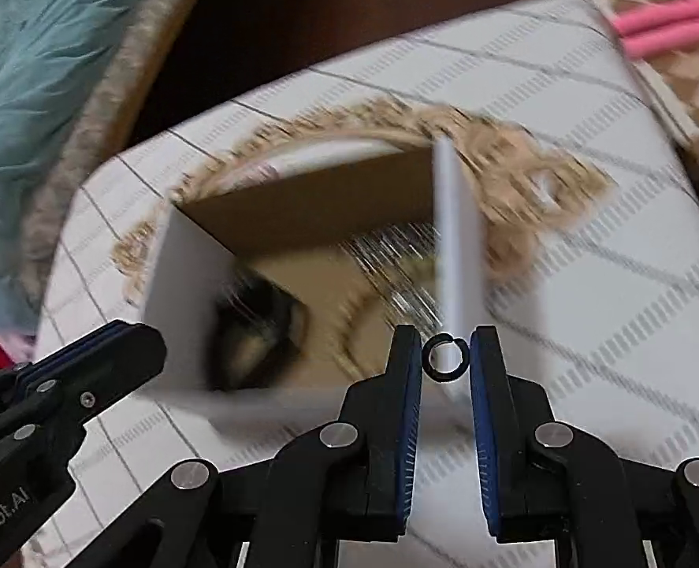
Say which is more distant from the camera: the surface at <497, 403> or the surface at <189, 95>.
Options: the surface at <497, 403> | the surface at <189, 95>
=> the surface at <189, 95>
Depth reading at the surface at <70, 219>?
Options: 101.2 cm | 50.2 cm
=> 50.2 cm
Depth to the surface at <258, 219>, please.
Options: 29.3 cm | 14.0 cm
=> 29.3 cm
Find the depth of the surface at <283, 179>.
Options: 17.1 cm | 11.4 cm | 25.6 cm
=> 25.6 cm
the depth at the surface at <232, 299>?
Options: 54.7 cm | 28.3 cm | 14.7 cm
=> 28.3 cm
